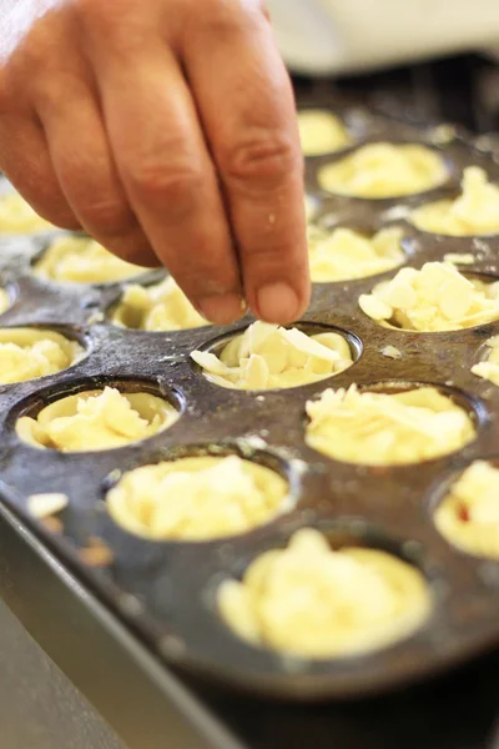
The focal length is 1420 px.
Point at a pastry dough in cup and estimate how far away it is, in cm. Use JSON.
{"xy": [324, 598], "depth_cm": 34.3}
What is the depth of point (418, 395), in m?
0.438
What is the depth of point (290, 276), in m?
0.384
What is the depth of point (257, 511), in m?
0.389
